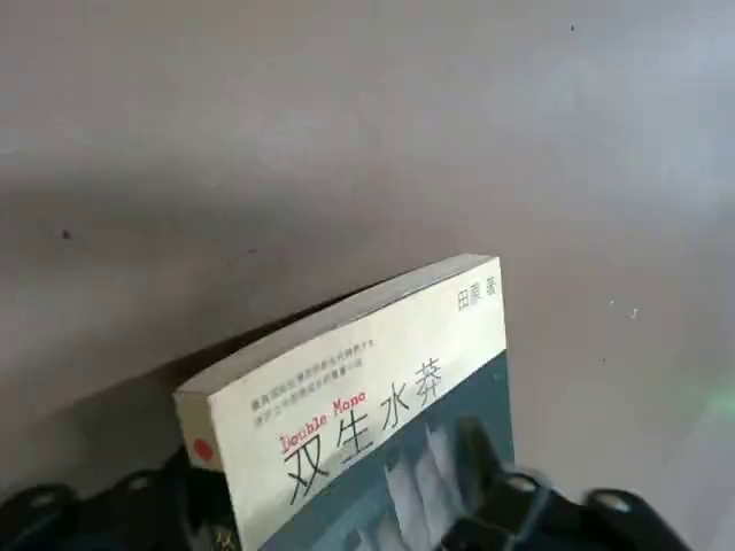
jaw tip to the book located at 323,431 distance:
0.014 metres
